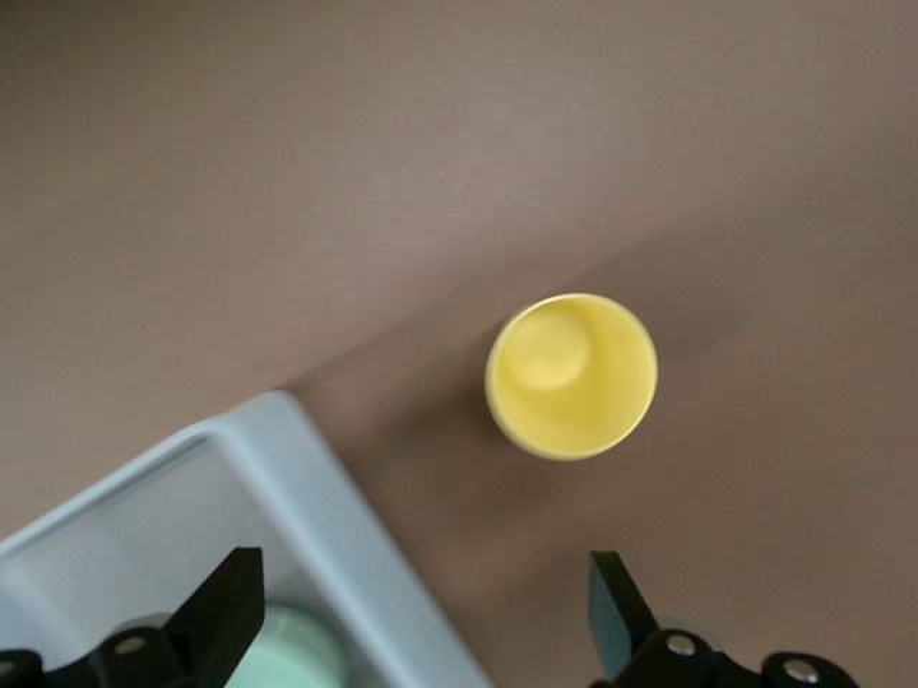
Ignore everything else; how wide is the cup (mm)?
87
